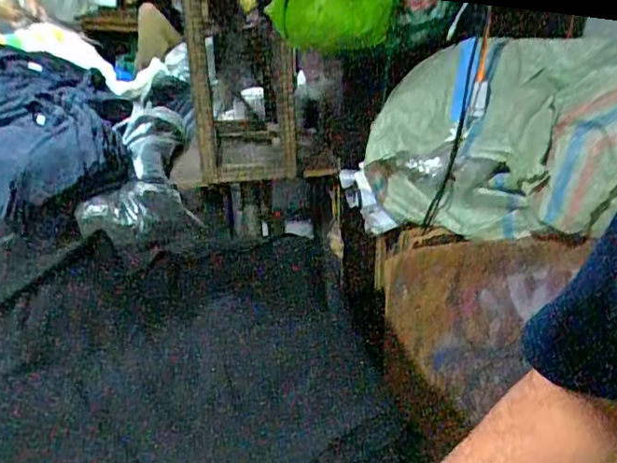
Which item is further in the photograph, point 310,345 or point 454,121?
point 310,345

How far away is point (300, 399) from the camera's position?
1.369m

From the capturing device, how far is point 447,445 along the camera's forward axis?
4.547 ft

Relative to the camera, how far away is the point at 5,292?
1420mm

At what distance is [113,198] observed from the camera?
1.352 m

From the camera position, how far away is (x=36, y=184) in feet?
4.154

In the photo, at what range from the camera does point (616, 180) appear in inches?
42.22

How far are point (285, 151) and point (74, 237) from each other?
0.556 m

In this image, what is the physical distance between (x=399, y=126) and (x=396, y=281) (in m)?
0.339

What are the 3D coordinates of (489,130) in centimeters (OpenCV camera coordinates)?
(37.3, -20.9, 115.7)

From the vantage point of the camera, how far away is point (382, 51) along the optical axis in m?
1.220

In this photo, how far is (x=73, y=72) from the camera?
5.329ft

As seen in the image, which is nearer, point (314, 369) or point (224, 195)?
point (314, 369)

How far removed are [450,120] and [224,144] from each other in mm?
559

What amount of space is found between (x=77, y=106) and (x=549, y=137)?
1.099 meters

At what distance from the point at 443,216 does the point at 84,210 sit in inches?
32.15

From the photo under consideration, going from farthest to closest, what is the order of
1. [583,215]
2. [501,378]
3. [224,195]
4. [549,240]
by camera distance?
1. [224,195]
2. [501,378]
3. [549,240]
4. [583,215]

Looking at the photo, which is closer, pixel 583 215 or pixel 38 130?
pixel 583 215

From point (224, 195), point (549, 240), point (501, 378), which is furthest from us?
point (224, 195)

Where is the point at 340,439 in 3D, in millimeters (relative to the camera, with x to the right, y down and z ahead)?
(76, 495, 1362)

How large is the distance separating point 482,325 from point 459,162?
402 mm

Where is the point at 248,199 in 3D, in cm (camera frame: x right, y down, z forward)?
(-16.8, -9.1, 163.4)

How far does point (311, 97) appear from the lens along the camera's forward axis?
2.169 meters
